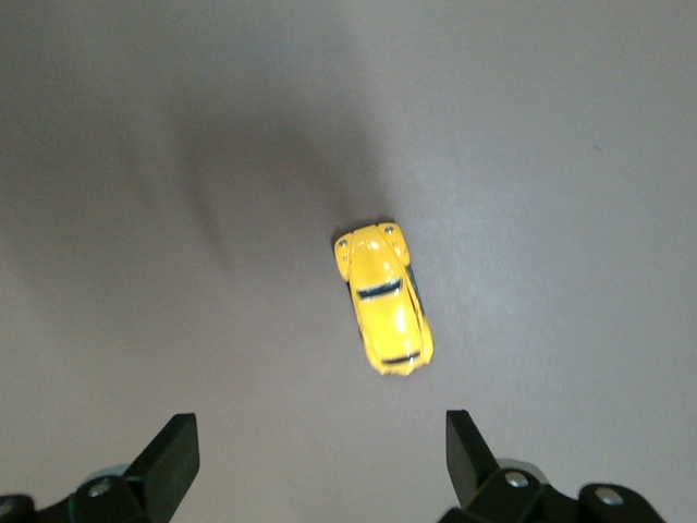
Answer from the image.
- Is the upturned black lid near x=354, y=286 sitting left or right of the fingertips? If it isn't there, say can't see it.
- can't see it
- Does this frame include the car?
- Yes.
